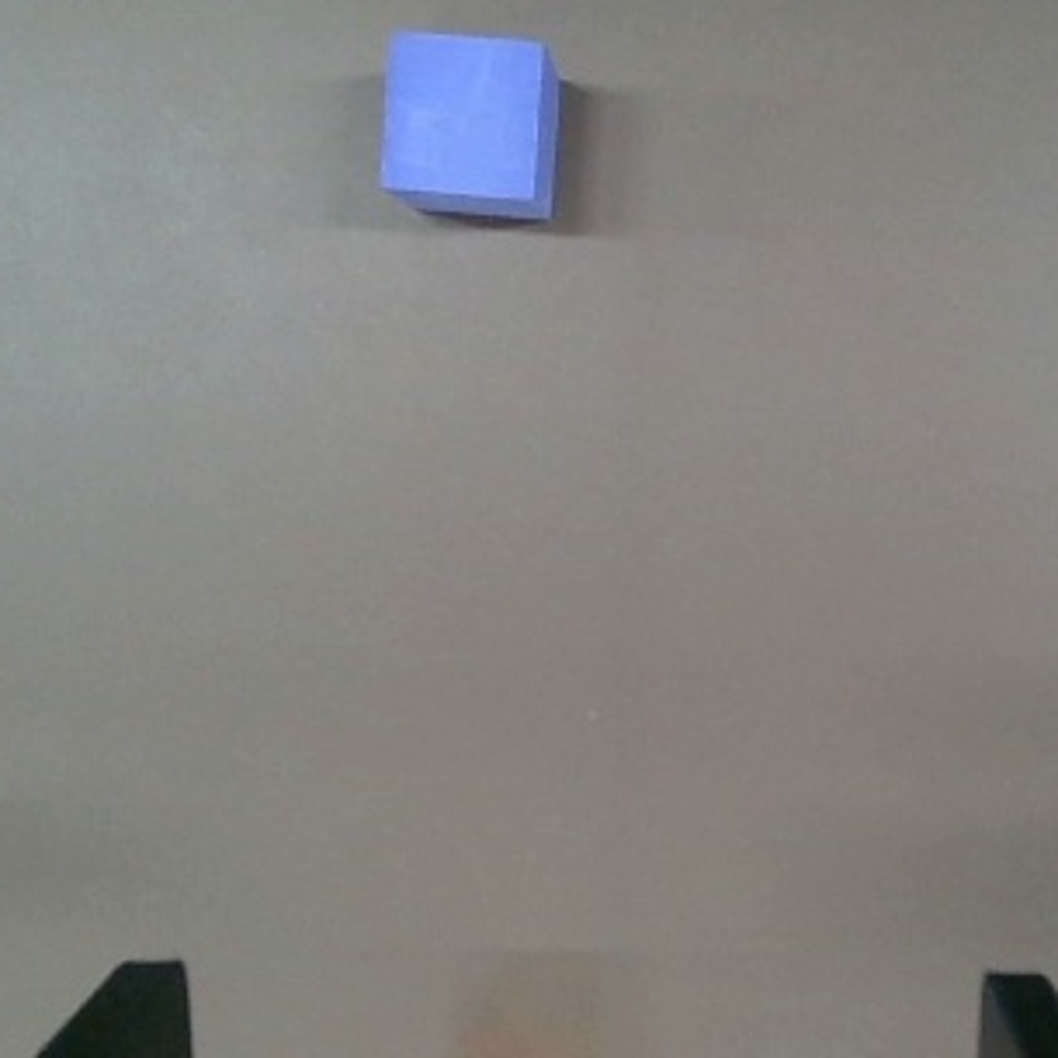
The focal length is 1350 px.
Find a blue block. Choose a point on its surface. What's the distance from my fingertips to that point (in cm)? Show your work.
Where the fingertips would meet: pixel (596, 997), depth ≈ 16.4 cm
Blue block: pixel (473, 102), depth ≈ 51.3 cm
Forward = object depth − fingertip depth = 51.3 − 16.4 = 34.9 cm
Right of the fingertips ≈ -7.0 cm
Down from the fingertips ≈ -21.5 cm
Total distance = √(forward² + right² + down²) = √(34.9² + (-7.0)² + (-21.5)²) = 41.6 cm
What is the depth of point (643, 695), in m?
0.593
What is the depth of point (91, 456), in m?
0.585
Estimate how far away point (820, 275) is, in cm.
57.7
